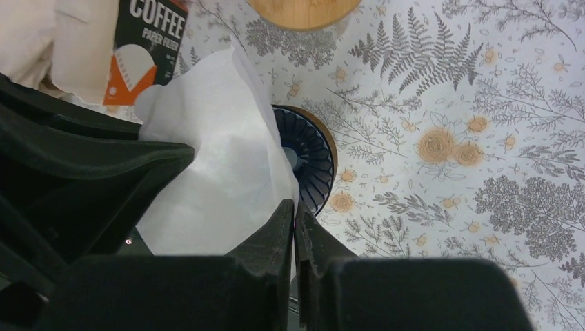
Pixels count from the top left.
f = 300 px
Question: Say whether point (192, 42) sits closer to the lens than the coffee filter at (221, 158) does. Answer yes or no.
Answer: No

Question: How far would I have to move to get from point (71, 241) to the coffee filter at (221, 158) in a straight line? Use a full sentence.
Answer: The distance from point (71, 241) to the coffee filter at (221, 158) is 3.0 inches.

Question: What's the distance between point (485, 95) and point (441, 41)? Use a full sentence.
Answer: From point (485, 95) to point (441, 41) it is 3.4 inches.

